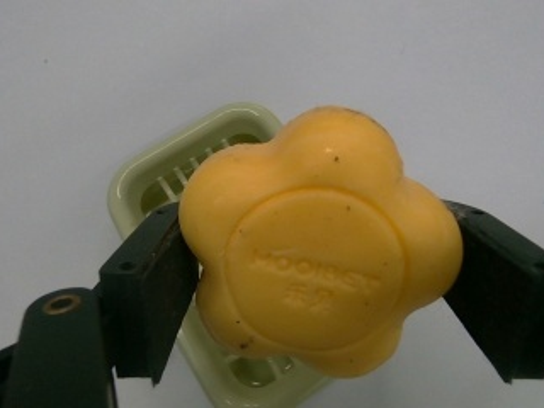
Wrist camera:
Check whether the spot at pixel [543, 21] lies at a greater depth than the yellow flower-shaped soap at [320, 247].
yes
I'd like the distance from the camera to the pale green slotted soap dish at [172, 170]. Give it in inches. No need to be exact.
Approximately 7 inches.
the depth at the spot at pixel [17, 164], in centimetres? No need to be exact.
Around 20 centimetres.
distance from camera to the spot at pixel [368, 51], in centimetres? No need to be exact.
I'd say 21 centimetres.
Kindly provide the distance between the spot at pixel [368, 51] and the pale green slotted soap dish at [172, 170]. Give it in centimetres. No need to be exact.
Close to 13 centimetres.
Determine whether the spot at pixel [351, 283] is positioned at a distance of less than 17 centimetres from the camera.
yes
